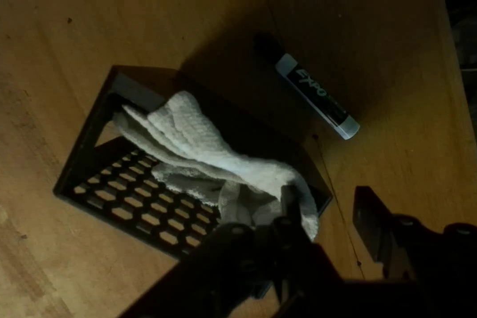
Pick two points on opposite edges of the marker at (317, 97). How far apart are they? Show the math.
True span: about 12.1 cm
Edge pixels: (256, 35), (354, 134)
Apparent span = sqrt((354 - 256)^2 + (134 - 35)^2) = 139 px
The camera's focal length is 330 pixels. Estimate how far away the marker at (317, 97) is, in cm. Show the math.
Distance from the camera = focal length * true span / apparent span = 330 * 12.1 / 139 = 28.7 cm
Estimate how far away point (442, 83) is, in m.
0.300
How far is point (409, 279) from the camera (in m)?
0.101
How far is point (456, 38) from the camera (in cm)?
113.4
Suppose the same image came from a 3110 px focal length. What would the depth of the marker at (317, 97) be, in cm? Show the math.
Distance from the camera = focal length * true span / apparent span = 3110 * 12.1 / 139 = 270.7 cm
